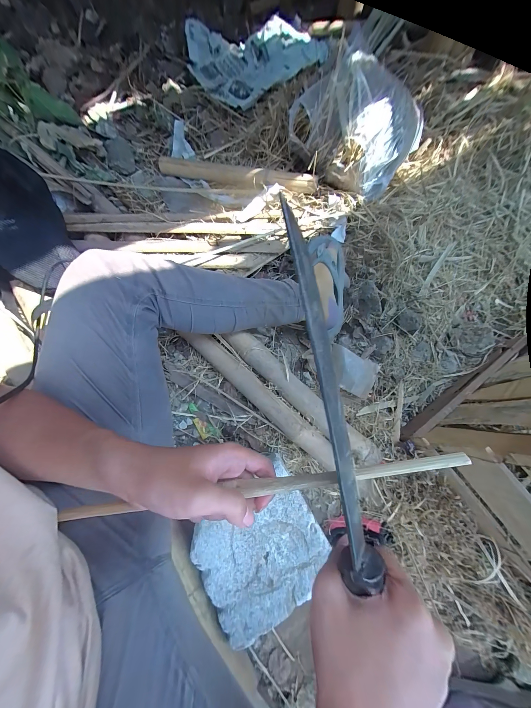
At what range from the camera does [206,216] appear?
592 mm

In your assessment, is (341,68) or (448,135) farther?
(448,135)

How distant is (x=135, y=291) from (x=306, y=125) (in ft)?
2.020

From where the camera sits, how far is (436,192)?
2.111ft

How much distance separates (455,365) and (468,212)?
0.428 m

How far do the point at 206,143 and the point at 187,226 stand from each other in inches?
15.13

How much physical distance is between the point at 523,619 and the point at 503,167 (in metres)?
0.999

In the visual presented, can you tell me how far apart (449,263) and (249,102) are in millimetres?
786

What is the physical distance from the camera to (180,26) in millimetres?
838

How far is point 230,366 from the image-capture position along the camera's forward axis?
19.93 inches

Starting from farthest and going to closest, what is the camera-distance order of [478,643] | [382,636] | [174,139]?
[174,139] → [478,643] → [382,636]

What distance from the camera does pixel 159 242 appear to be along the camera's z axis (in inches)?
22.05

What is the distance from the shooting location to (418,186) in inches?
25.49

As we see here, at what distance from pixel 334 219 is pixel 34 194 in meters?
0.689

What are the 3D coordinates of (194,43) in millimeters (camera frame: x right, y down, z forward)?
(-250, -1090, 833)

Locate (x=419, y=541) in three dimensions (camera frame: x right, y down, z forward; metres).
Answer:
(0.267, 0.326, 0.412)

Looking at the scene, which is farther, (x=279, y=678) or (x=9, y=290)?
(x=9, y=290)

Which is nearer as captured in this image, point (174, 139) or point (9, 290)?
point (9, 290)

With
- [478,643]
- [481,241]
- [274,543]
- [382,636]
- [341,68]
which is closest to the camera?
[382,636]

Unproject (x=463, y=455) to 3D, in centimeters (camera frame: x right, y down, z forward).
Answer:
(17.0, 8.7, 20.4)

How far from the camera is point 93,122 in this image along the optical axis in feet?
2.440

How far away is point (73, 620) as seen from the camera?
201 mm

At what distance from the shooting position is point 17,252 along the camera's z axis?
1.488ft
